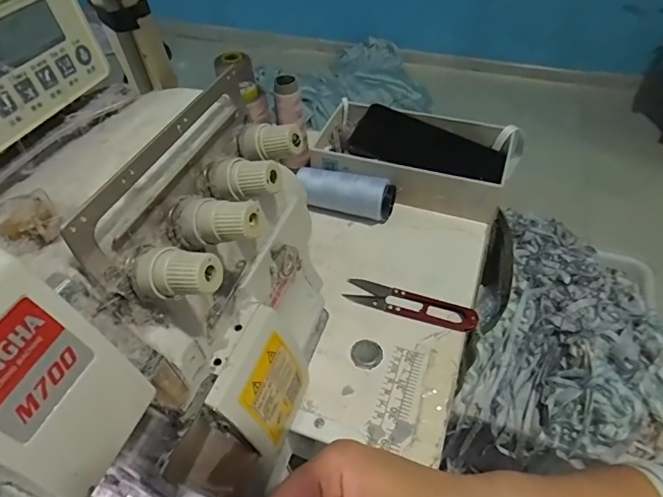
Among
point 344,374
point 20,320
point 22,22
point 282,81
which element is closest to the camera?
point 20,320

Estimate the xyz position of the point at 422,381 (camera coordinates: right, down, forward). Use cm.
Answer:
(7.3, 10.7, 36.8)

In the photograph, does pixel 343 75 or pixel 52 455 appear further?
pixel 343 75

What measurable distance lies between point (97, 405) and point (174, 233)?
0.270 ft

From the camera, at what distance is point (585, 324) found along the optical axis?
774 millimetres

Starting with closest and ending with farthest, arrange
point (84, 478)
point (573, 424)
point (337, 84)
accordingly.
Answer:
1. point (84, 478)
2. point (573, 424)
3. point (337, 84)

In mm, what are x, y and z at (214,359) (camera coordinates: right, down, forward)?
(-68, 65, 264)

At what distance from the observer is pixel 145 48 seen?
555 millimetres

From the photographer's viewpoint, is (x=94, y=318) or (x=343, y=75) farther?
(x=343, y=75)

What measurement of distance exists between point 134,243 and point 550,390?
75.7 cm

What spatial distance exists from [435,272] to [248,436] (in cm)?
24.6

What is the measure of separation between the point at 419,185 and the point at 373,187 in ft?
0.172

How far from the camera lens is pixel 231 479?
265mm

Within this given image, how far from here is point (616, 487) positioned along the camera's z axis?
305mm

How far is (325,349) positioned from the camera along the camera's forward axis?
38.9 cm

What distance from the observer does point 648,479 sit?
1.057 feet

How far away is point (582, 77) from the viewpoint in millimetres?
2084

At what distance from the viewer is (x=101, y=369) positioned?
160 mm

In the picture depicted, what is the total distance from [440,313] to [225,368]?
21.8 centimetres

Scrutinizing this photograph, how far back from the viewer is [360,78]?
2220mm

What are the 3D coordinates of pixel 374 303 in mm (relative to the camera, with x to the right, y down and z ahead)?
(39, 50, 418)

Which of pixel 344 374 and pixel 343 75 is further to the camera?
pixel 343 75

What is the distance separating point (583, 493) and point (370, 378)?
16.0cm
